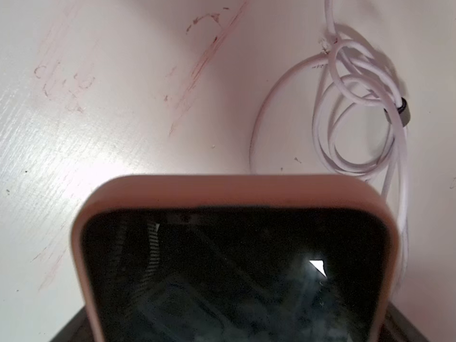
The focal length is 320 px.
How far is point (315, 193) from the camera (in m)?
0.072
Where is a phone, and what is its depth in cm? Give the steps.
Position in the image: (199, 237)
Edge pixels: (84, 297), (388, 297)
Apparent size = 388 - 84 = 304 px
Actual size ≈ 7.7 cm
Distance from the camera = focal length × actual size / apparent size = 320 × 7.7 / 304 = 8.1 cm
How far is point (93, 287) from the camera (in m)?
0.081
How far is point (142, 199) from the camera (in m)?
0.072
